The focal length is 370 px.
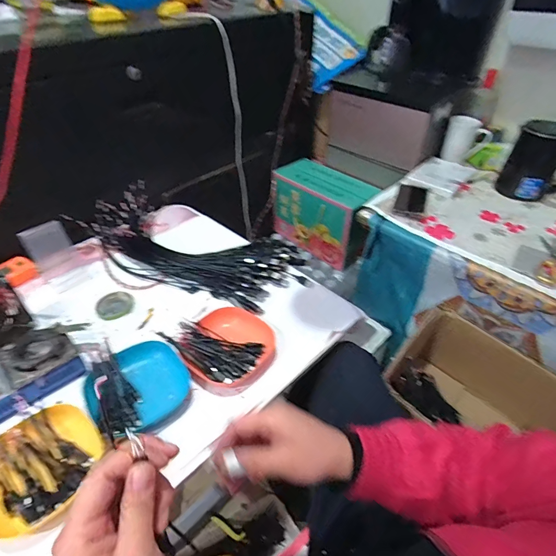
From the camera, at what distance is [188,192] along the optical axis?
1036 mm

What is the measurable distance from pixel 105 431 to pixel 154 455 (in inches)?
10.96

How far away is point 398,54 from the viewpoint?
1081 millimetres

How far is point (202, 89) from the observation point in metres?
0.908

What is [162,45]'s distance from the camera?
83.4 centimetres

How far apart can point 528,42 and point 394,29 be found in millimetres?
384

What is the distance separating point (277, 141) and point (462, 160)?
561 millimetres

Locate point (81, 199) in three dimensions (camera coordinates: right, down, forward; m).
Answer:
(-0.522, -0.209, 0.977)

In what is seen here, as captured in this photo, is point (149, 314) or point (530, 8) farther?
point (530, 8)

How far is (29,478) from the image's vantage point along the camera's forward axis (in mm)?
455

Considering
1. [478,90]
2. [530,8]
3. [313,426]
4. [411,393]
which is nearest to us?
[313,426]

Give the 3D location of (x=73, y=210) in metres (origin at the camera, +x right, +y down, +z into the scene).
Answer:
(-0.543, -0.180, 0.976)

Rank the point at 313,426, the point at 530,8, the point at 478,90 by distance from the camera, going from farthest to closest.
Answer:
the point at 478,90 → the point at 530,8 → the point at 313,426

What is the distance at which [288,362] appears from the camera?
1.951 feet

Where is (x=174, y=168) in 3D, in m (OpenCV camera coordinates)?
(-0.282, -0.300, 1.004)

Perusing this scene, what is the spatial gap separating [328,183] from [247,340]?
0.691m

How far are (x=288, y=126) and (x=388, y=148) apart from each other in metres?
0.320

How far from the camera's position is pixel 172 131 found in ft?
3.119

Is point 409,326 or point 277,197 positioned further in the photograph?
point 277,197

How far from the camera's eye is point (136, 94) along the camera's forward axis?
89.5 centimetres

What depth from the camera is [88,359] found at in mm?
559

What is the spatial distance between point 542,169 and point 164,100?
3.269ft

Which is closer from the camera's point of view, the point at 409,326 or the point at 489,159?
the point at 409,326
